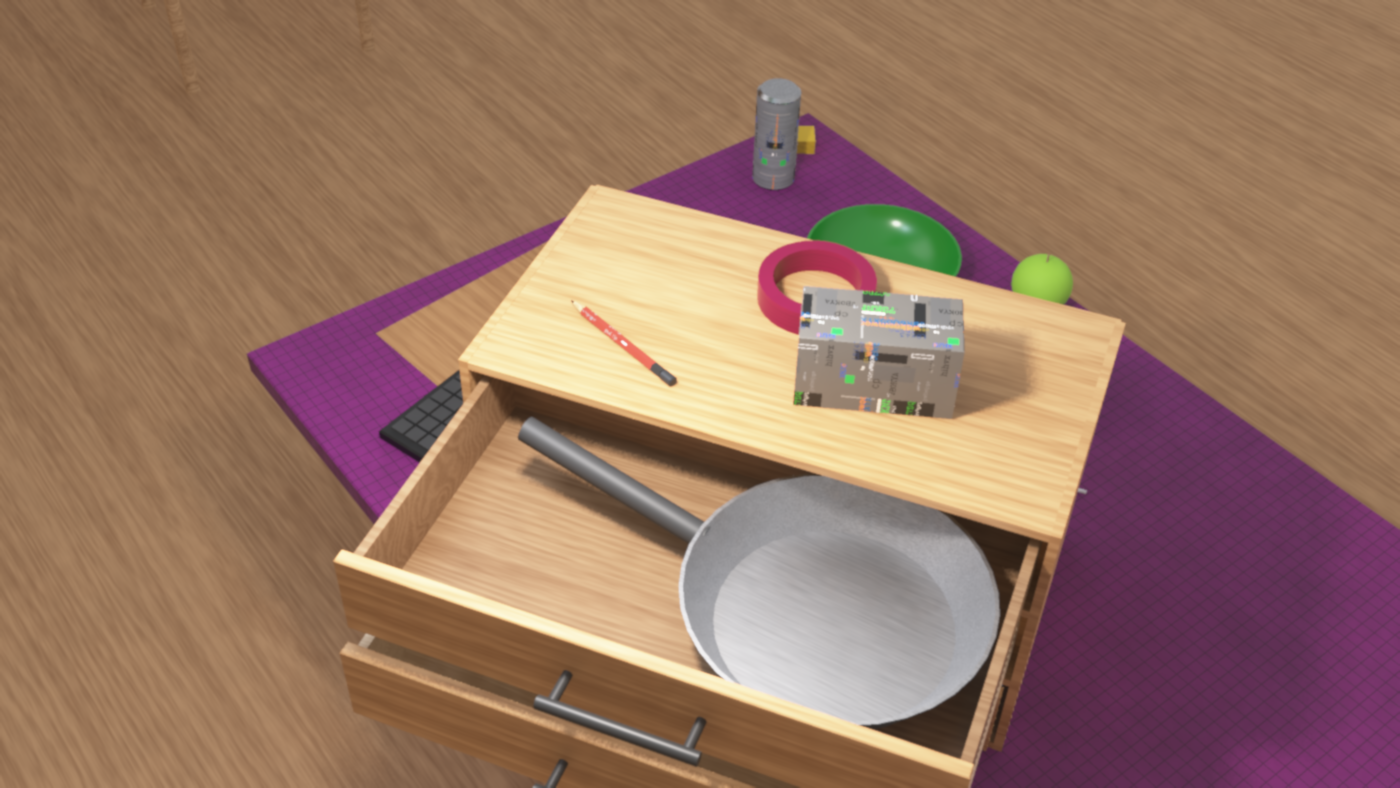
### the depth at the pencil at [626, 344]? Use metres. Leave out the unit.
1.26

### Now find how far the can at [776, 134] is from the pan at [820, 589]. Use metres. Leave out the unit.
0.80

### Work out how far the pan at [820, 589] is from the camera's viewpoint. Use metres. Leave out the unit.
1.20

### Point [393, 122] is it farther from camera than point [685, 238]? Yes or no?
yes

